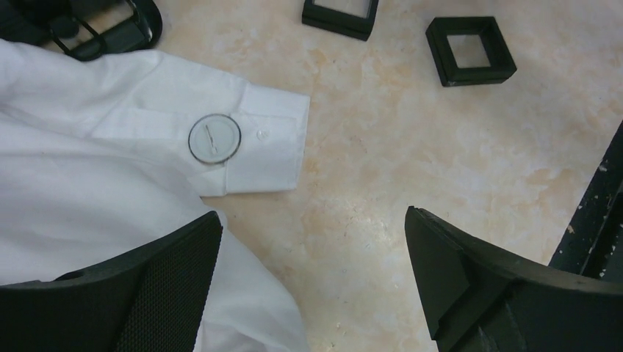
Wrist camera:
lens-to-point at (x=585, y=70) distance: 35 centimeters.
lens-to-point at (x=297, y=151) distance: 27 centimeters.
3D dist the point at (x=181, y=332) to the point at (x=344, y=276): 16 centimeters.
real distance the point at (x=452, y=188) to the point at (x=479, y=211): 3 centimeters.
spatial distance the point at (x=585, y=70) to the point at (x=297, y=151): 33 centimeters.
